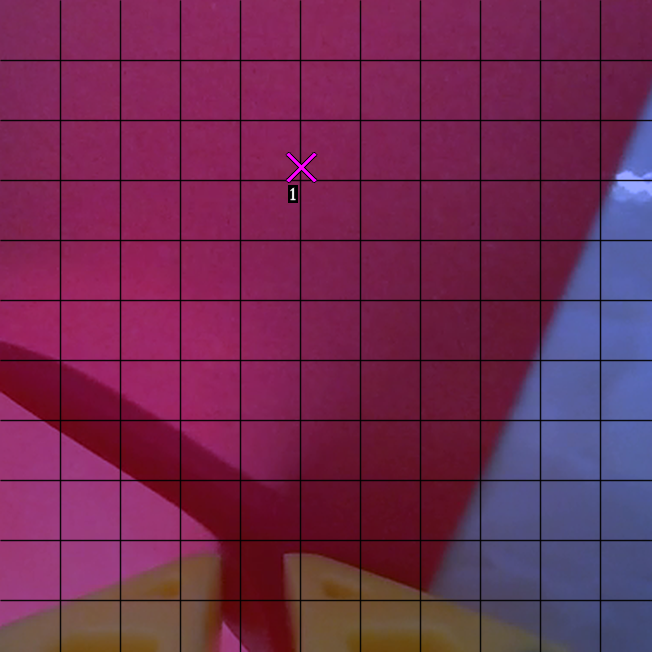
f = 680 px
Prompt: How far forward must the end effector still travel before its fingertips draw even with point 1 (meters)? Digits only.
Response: 0.014

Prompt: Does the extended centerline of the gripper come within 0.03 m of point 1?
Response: Nope.

